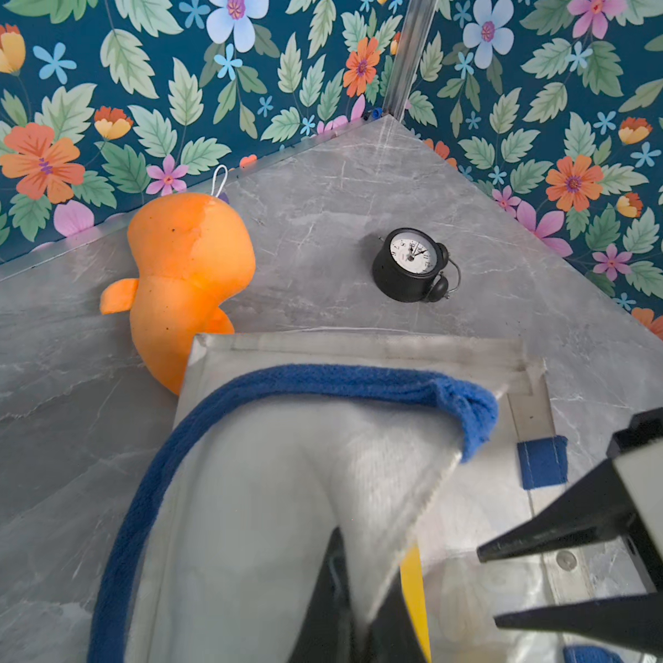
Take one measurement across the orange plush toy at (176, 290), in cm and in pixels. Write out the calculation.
Physical size ≈ 17.1 cm
Edge pixels: (146, 366), (214, 197)
Size in pixels = sqrt((214 - 146)^2 + (366 - 197)^2) = 182 px
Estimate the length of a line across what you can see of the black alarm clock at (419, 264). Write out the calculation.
Physical size ≈ 9.0 cm
Edge pixels: (400, 301), (433, 240)
Size in pixels = sqrt((433 - 400)^2 + (301 - 240)^2) = 69 px
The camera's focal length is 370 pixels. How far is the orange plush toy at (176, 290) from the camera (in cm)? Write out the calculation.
Depth = focal length * physical size / size in pixels = 370 * 17.1 / 182 = 34.8 cm
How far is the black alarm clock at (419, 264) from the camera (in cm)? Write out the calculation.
Depth = focal length * physical size / size in pixels = 370 * 9.0 / 69 = 48.3 cm
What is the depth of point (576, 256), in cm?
65.0
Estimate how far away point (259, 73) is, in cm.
48.7
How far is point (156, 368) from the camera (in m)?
0.352
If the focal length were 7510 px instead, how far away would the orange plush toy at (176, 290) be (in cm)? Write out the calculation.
Depth = focal length * physical size / size in pixels = 7510 * 17.1 / 182 = 705.6 cm
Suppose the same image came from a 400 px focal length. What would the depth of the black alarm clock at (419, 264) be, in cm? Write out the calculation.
Depth = focal length * physical size / size in pixels = 400 * 9.0 / 69 = 52.2 cm
